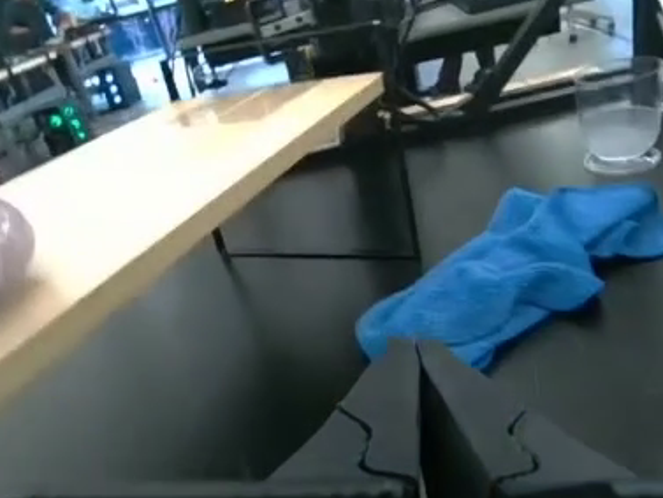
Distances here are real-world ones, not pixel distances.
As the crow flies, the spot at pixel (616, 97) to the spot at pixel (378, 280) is 26 centimeters.
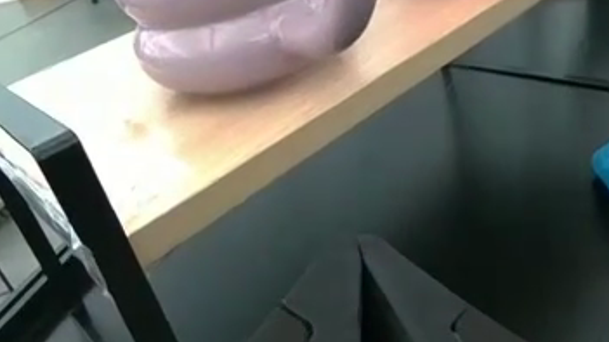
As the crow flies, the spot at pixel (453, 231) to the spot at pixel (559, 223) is 6 centimeters.
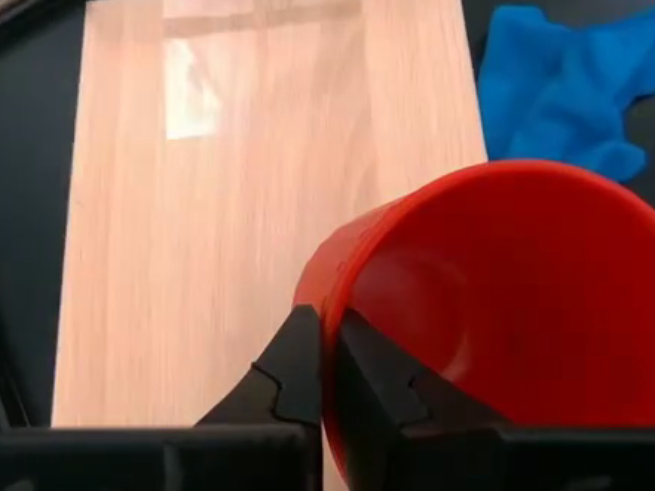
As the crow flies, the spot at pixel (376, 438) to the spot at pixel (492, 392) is 10 centimeters.
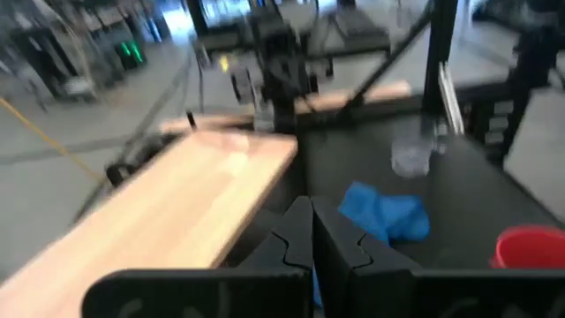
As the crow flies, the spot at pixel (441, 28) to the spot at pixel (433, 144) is 24 centimeters.
